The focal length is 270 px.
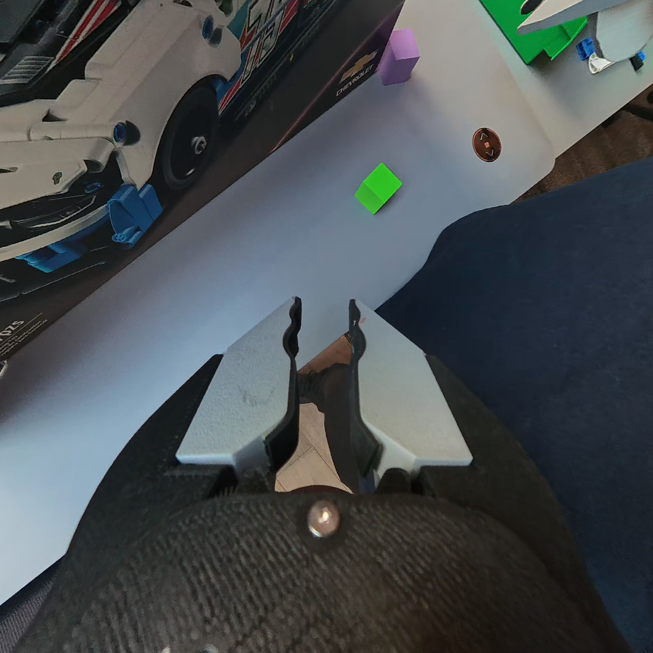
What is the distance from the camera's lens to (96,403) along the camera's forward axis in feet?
0.662

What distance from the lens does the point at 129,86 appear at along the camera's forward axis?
0.372ft

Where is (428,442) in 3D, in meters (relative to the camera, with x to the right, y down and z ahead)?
(0.025, 0.028, 0.067)

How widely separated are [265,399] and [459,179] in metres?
0.302

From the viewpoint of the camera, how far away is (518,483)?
59mm

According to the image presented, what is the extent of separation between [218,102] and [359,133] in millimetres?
145

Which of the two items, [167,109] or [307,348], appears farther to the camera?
[307,348]

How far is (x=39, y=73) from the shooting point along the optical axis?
9.0cm

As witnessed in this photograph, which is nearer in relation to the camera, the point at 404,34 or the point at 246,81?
the point at 246,81

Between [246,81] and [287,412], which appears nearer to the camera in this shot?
[287,412]

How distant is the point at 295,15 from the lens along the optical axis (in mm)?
146

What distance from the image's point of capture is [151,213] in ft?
0.601

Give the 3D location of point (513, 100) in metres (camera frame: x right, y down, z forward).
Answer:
(0.200, -0.242, 0.293)

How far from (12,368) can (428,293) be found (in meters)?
0.308

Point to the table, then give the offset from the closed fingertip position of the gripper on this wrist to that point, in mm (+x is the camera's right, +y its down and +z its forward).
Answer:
[212,282], offset (-93, -20, 70)

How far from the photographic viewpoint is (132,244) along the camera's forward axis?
192 millimetres

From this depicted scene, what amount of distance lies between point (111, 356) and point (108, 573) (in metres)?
0.202

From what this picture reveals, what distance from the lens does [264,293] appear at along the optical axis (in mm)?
231
